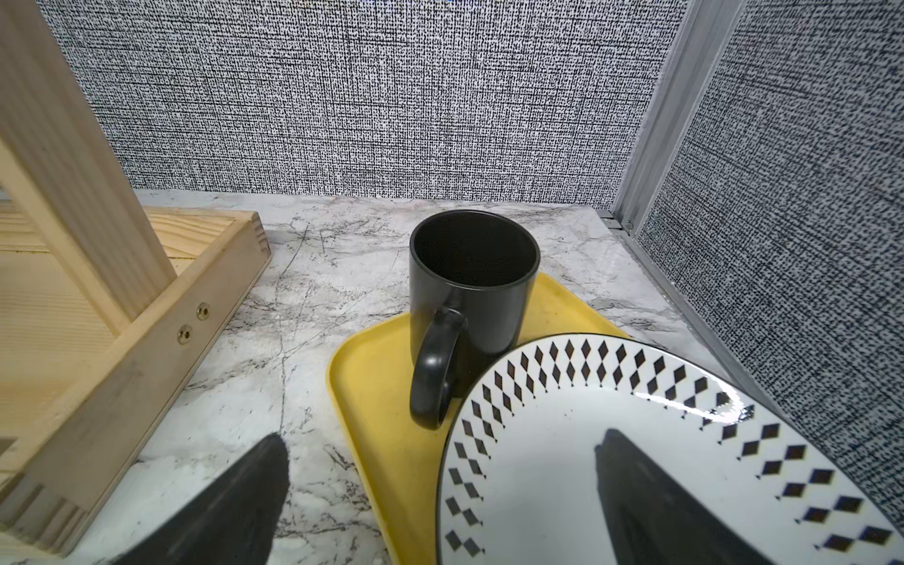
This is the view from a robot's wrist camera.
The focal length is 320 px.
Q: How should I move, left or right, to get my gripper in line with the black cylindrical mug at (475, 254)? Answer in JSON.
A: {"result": "right"}
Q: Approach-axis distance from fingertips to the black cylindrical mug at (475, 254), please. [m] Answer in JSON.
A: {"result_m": 0.154}
